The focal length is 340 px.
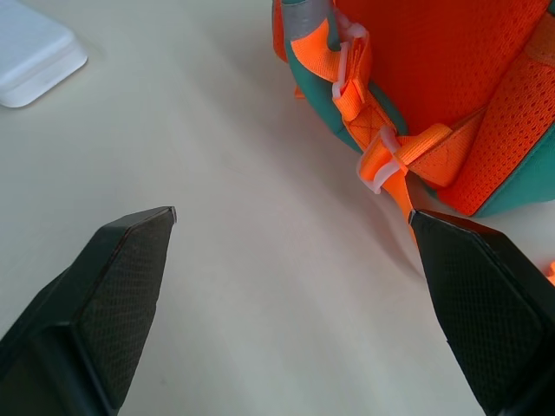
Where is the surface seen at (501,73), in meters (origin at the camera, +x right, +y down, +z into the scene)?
(0.087, -0.051, 0.128)

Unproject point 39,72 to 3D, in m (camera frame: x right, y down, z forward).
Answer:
(-0.183, -0.106, 0.266)

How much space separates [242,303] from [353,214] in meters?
0.084

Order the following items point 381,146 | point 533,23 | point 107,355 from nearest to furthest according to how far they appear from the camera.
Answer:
point 107,355 → point 533,23 → point 381,146

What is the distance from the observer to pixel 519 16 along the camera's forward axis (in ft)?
0.374

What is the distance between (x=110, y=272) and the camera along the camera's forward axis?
0.063 meters

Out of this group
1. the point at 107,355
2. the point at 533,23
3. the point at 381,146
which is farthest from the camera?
the point at 381,146

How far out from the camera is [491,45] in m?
0.126

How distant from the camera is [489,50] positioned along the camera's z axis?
12.7 cm

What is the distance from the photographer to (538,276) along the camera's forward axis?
0.062 m

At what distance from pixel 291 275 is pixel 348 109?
94 millimetres

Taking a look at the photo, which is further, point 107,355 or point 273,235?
point 273,235

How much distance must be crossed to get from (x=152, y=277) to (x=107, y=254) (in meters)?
0.021

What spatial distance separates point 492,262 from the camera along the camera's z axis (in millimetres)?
65

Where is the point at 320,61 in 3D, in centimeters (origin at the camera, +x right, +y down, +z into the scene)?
(2.4, -7.5, 17.4)

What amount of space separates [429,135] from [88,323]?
147 millimetres

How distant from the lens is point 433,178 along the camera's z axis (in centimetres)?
16.7

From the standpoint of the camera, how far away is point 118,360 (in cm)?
6.6

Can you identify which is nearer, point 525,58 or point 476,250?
point 476,250

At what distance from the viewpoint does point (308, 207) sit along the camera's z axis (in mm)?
212

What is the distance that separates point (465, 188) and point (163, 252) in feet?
0.473

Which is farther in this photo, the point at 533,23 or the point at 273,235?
the point at 273,235

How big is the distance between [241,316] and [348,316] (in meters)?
0.056
